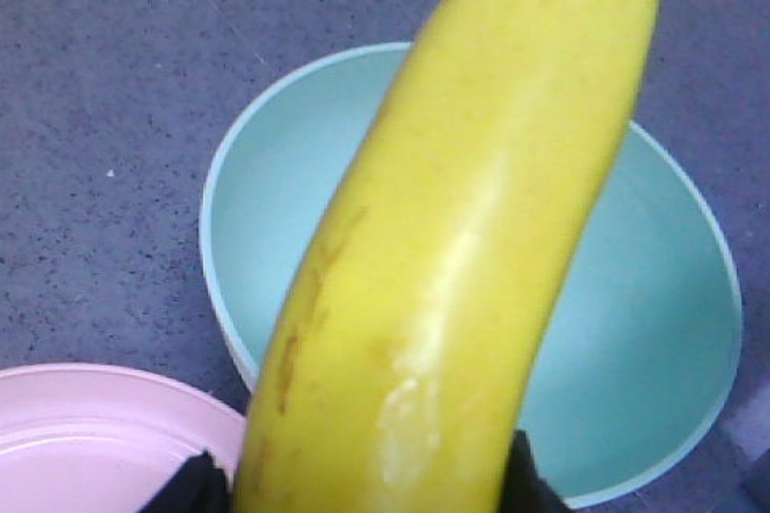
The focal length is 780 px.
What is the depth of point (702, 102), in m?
0.478
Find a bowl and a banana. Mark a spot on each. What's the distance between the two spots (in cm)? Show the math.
Bowl: at (637, 358), depth ~ 31.2 cm
Banana: at (383, 412), depth ~ 9.8 cm
Difference across the image ~ 10.4 cm
Depth difference = 31.2 - 9.8 = 21.4 cm
Distance = sqrt(difference across the image**2 + depth difference**2) = sqrt(10.4**2 + 21.4**2) = 23.8 cm
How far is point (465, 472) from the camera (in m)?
0.102
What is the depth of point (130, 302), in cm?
34.4
